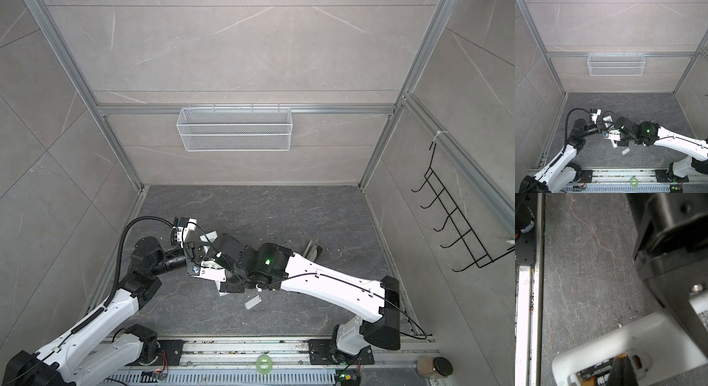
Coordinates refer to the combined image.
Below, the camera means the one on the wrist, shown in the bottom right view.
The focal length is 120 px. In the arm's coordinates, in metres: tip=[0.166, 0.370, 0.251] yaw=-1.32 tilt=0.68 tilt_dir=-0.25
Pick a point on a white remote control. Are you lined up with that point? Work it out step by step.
White remote control: pixel (653, 335)
Going straight down, the gripper lands at: (621, 362)
Error right in the image ≈ 0.022 m
Error up in the image ≈ 0.020 m
Image right, in the arm's axes = (cos(yaw), sin(yaw)) = (cos(-1.32), sin(-1.32)) = (0.248, -0.969)
Image up, in the arm's axes = (-sin(yaw), cos(yaw)) = (0.969, 0.248)
Move = error right × image right + error up × image up = 0.022 × (0.248, -0.969) + 0.020 × (0.969, 0.248) = (0.025, -0.016) m
Target = tip + move = (0.166, 0.370) + (0.025, -0.016) = (0.191, 0.354) m
Distance to move = √(0.025² + (-0.016)²) = 0.030 m
Lined up (within 0.02 m)? 0.030 ≥ 0.02, so no
